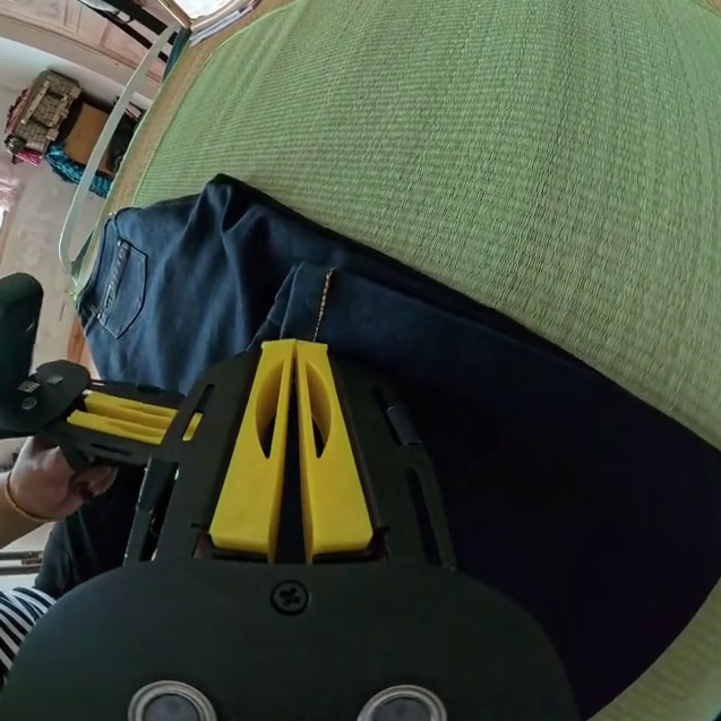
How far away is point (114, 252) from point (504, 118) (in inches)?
21.66

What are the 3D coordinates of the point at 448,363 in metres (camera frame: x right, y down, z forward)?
(0.044, 0.002, 0.158)

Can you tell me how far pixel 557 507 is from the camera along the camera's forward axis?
0.130 meters

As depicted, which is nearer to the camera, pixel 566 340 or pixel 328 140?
pixel 566 340

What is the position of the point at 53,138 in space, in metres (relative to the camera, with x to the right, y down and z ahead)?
(-1.733, -1.378, 0.993)

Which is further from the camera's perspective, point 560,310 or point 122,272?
point 122,272

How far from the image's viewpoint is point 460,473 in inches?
5.99

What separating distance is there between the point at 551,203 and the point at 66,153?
2519mm

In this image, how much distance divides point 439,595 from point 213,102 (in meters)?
0.613

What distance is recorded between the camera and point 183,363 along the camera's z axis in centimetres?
28.0

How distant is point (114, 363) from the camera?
36.1 centimetres

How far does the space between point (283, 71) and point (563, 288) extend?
0.396m

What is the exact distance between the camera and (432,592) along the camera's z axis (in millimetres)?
48

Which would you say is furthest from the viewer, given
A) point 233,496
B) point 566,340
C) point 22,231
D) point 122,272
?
point 22,231

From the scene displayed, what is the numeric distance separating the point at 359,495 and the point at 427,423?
0.097 meters

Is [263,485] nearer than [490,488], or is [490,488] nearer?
[263,485]

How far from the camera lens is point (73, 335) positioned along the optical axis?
7.440ft

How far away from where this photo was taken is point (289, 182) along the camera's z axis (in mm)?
255

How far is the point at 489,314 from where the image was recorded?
6.22 inches

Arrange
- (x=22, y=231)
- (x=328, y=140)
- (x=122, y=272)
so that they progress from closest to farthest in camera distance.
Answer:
1. (x=328, y=140)
2. (x=122, y=272)
3. (x=22, y=231)

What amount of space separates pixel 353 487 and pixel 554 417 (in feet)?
0.364

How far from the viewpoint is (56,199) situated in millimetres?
1628

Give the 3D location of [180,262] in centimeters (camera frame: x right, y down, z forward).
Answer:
(-19.3, -11.0, 29.8)
